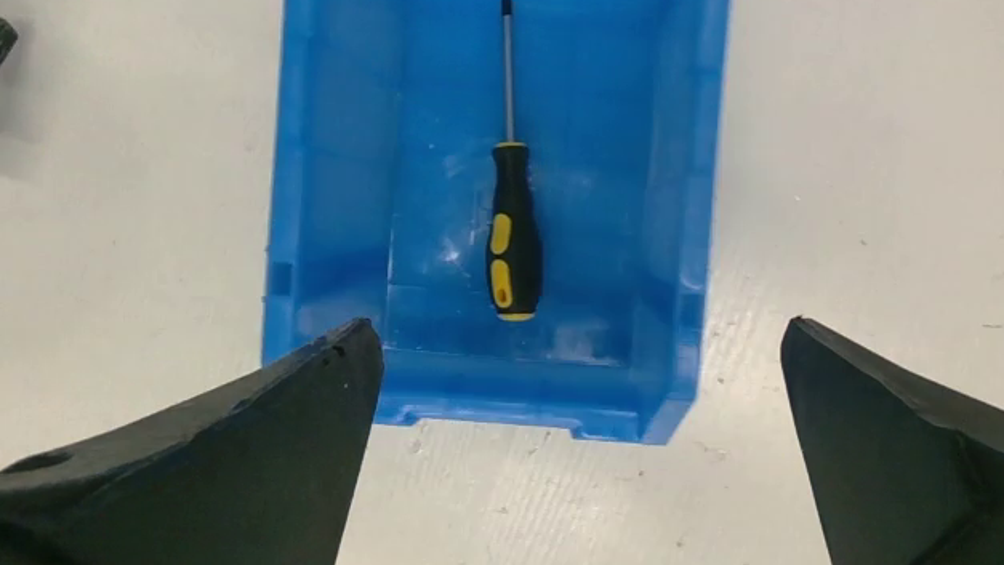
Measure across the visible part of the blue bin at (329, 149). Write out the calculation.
Actual size ≈ 14.8 cm
Edges: (277, 126), (716, 154)
Size in the image = √((716 − 277)² + (154 − 126)²) = 440 px
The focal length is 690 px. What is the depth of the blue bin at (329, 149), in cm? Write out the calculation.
Distance from the camera = focal length × actual size ÷ size in the image = 690 × 14.8 ÷ 440 = 23.2 cm
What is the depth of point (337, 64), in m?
0.259
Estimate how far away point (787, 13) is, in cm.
34.1
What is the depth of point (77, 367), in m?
0.336
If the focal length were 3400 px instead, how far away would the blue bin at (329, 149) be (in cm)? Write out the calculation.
Distance from the camera = focal length × actual size ÷ size in the image = 3400 × 14.8 ÷ 440 = 114.4 cm
